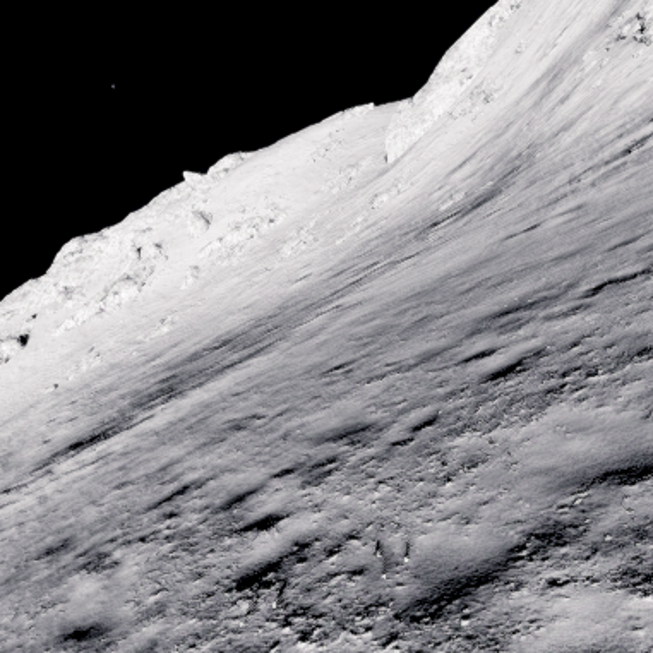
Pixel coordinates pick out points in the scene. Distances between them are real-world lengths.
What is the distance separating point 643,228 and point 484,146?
26.0m

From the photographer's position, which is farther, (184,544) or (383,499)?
(184,544)

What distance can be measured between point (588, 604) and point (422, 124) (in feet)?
161

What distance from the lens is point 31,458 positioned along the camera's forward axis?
26043 mm

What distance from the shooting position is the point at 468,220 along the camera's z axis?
24.0 meters

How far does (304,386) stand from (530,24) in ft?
138

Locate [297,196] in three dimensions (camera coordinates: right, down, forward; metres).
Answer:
(-3.14, -12.71, 56.10)

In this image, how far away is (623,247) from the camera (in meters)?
10.3

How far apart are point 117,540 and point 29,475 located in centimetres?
1607

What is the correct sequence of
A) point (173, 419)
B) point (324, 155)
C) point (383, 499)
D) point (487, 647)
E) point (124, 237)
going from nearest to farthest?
point (487, 647), point (383, 499), point (173, 419), point (324, 155), point (124, 237)

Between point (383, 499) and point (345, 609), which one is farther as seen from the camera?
point (383, 499)

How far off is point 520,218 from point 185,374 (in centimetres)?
1552

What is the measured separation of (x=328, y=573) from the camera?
4.76 m

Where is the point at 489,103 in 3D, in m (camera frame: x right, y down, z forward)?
(11.00, -15.11, 40.59)

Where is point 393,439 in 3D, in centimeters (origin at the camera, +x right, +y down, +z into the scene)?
(82, 144, 686)

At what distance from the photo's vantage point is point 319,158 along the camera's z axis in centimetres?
6129

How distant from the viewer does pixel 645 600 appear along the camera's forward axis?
3.15 metres

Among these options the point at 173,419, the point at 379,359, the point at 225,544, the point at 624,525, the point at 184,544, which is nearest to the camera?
the point at 624,525

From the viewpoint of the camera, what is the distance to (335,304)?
22.4 metres

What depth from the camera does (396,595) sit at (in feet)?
13.4

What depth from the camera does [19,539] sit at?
11.5m

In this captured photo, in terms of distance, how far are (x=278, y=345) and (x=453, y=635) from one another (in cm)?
1627
